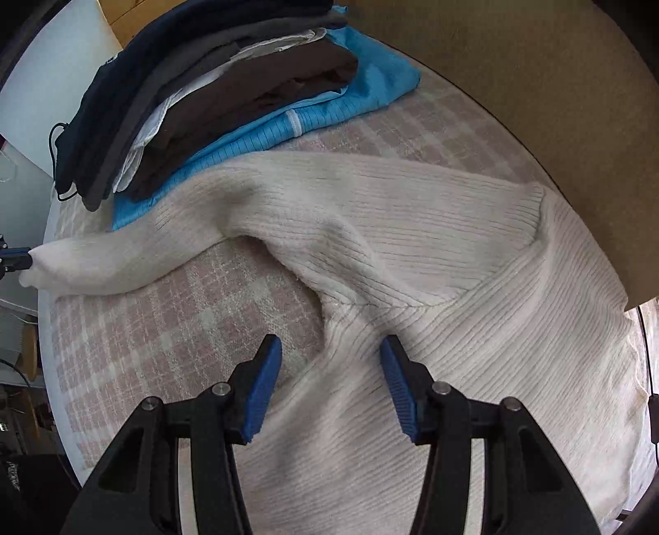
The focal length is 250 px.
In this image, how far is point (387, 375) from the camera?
0.105 m

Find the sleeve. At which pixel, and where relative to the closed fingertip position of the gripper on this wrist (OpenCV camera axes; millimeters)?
[123,264], offset (-149, -44, 8)

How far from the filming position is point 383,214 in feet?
0.451

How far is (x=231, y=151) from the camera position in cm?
15.3

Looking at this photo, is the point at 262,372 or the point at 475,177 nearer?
the point at 262,372

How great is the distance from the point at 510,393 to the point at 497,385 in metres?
0.011

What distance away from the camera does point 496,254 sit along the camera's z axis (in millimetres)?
124

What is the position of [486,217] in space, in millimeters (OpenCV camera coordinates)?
(95, -34, 131)

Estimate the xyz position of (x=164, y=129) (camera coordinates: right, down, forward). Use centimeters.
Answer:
(-11.0, -9.6, 12.1)

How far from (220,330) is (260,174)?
0.294 ft

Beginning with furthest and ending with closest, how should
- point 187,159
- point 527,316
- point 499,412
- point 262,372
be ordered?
1. point 187,159
2. point 527,316
3. point 262,372
4. point 499,412

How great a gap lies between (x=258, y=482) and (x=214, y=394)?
83 millimetres

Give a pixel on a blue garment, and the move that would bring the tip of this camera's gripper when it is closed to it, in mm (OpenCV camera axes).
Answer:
[329,111], offset (-1, -154, 28)

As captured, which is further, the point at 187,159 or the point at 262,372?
the point at 187,159

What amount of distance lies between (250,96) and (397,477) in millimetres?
244

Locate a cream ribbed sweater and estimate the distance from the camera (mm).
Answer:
(453, 288), 122 mm

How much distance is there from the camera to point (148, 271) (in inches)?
5.57

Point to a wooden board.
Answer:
(535, 103)

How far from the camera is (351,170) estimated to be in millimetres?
148

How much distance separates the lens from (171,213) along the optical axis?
0.436 ft

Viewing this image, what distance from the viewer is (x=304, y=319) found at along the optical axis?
0.126 metres
